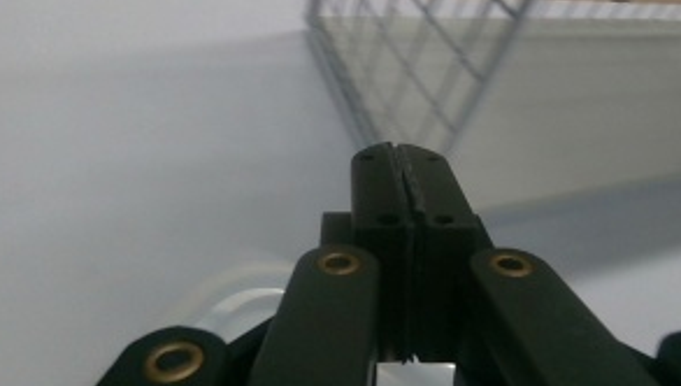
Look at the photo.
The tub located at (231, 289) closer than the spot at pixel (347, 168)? yes
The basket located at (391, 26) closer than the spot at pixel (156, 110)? no
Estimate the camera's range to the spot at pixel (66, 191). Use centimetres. 21.6 centimetres
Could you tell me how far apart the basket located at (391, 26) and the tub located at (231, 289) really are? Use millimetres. 210 millimetres
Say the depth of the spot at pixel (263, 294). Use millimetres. 205 millimetres
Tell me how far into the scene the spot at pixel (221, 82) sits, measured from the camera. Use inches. 11.0 inches
